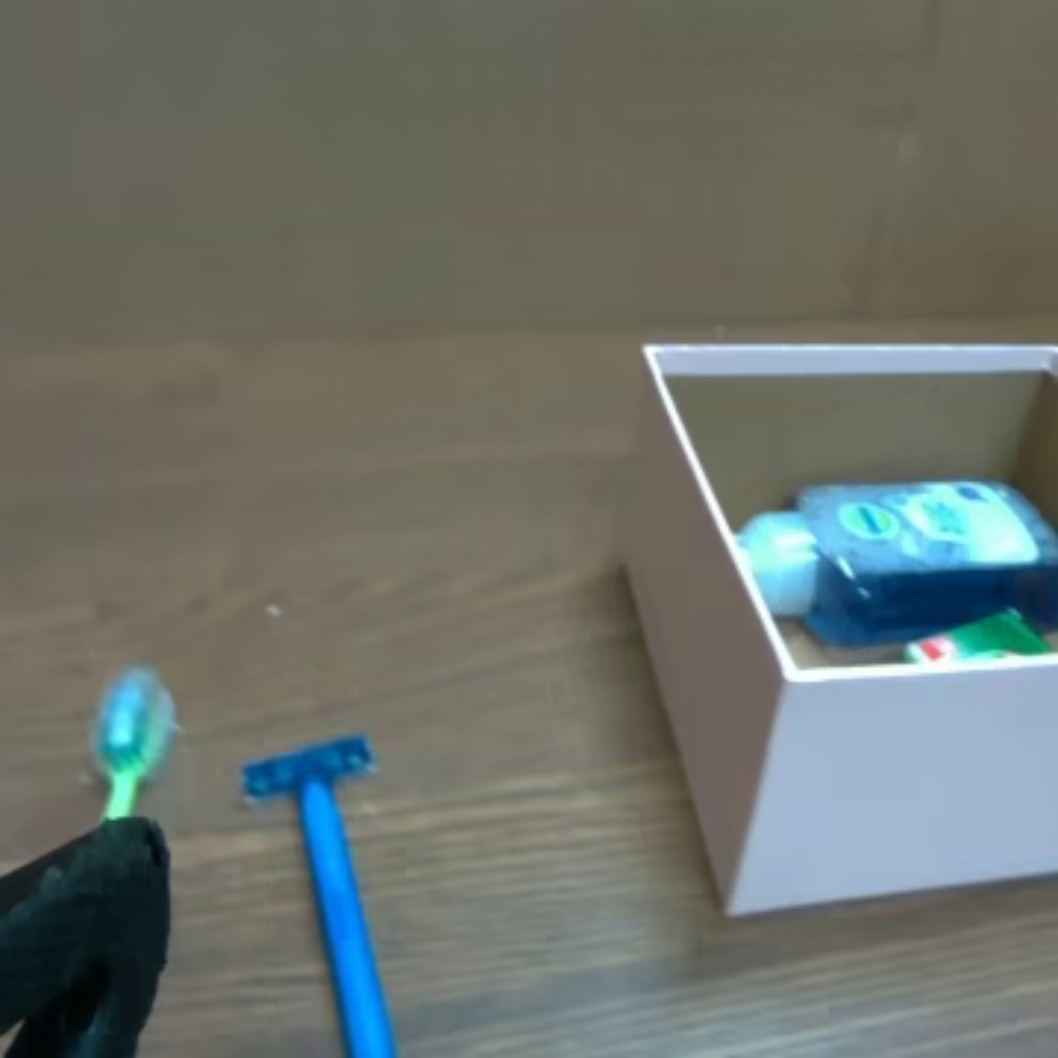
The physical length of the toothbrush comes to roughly 4.0 centimetres.
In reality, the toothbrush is 2.2 centimetres wide.
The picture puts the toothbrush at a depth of 30.6 centimetres.
